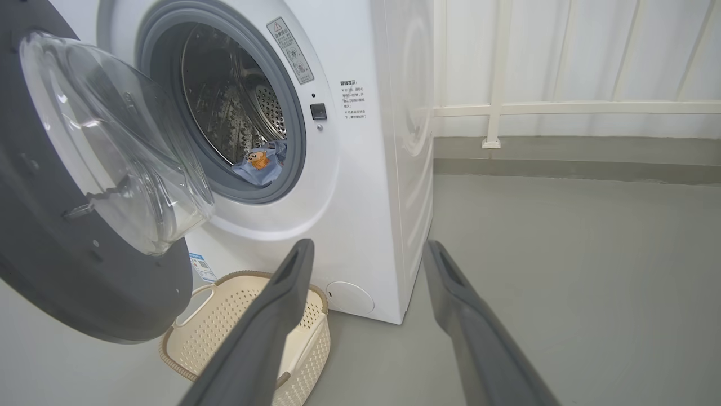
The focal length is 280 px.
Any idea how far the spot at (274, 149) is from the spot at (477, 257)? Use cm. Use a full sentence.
A string stretched from the spot at (274, 149) to the spot at (477, 257) would measure 60.2 centimeters.
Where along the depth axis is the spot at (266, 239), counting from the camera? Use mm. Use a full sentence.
In this image, the depth of the spot at (266, 239) is roughly 587 millimeters.
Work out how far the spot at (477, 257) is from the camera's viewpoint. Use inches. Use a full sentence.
The camera sees the spot at (477, 257) at a depth of 30.5 inches.
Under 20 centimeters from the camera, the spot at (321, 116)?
No.
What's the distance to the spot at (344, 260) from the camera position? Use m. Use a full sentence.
The depth of the spot at (344, 260) is 0.535 meters.
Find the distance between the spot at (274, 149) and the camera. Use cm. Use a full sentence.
The estimated depth of the spot at (274, 149) from the camera is 59.8 centimeters.
